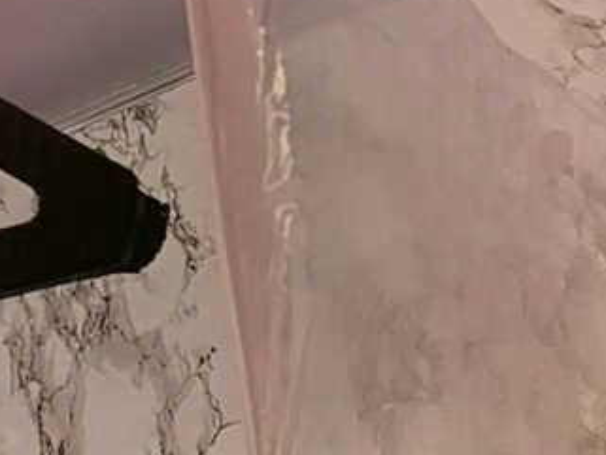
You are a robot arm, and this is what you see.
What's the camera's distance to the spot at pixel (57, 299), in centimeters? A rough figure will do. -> 46 centimeters
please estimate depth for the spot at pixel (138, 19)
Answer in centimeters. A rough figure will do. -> 57 centimeters
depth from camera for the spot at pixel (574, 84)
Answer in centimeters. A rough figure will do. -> 48 centimeters
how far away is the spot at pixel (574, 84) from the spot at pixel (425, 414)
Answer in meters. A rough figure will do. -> 0.29 meters
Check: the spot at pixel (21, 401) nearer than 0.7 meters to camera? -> Yes
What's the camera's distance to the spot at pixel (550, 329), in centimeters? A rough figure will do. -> 38 centimeters
